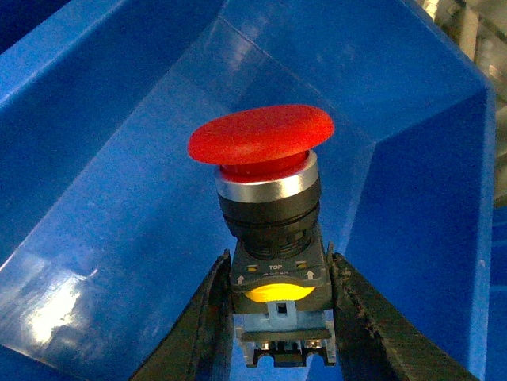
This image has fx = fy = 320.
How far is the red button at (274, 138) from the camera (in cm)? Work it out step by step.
Actual span ≈ 3.8 cm
Edges: (187, 151), (333, 130)
Apparent span = sqrt((333 - 187)^2 + (151 - 130)^2) = 148 px
Depth = focal length * actual span / apparent span = 320 * 3.8 / 148 = 8.2 cm
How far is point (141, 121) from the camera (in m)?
0.34
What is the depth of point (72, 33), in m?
0.16
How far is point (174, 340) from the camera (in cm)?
6.7
